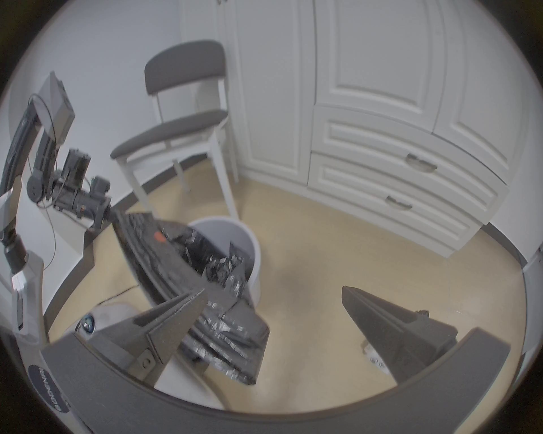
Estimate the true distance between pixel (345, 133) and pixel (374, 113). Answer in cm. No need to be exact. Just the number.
12
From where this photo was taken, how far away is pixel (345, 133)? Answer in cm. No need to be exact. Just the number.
43
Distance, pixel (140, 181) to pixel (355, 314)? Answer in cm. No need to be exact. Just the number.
132
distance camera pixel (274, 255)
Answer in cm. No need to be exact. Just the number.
53
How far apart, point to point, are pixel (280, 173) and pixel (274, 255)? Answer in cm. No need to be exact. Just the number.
43
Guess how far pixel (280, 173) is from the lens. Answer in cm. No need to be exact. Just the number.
74
